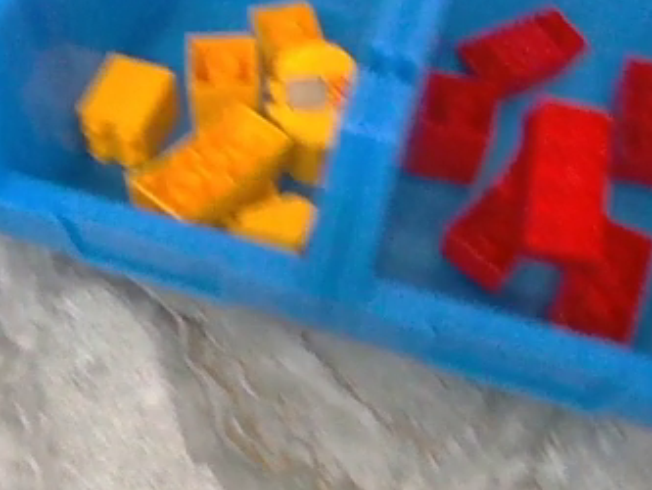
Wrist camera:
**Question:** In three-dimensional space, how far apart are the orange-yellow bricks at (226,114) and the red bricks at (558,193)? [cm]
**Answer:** The distance is about 14.6 cm.

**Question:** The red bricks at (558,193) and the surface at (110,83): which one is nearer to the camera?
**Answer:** The red bricks at (558,193), it seems.

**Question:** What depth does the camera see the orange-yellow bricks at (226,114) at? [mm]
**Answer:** Somewhere near 342 mm.

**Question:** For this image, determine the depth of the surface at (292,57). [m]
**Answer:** It's roughly 0.375 m from the lens.

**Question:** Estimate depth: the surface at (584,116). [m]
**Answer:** The depth is 0.316 m.

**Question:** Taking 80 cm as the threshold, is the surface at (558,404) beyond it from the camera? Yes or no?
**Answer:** No.

